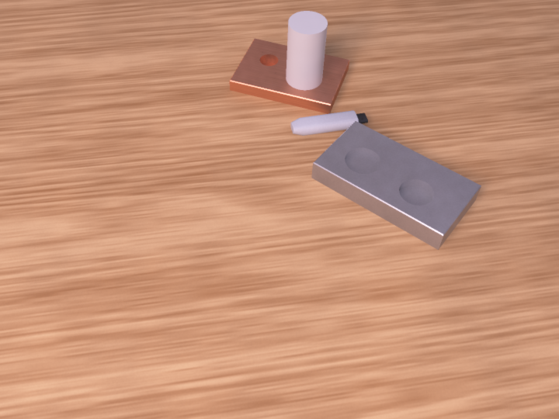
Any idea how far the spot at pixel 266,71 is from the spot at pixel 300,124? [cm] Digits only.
5
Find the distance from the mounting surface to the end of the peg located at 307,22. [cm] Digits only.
4
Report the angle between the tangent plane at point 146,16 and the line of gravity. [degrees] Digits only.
90
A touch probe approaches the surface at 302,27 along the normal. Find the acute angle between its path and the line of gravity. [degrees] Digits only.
0
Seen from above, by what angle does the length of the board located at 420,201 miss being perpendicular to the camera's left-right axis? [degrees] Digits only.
55
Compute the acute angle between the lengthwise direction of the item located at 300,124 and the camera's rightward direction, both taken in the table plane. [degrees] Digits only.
13
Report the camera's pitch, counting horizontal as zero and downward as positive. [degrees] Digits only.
51
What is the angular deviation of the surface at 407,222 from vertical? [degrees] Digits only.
0
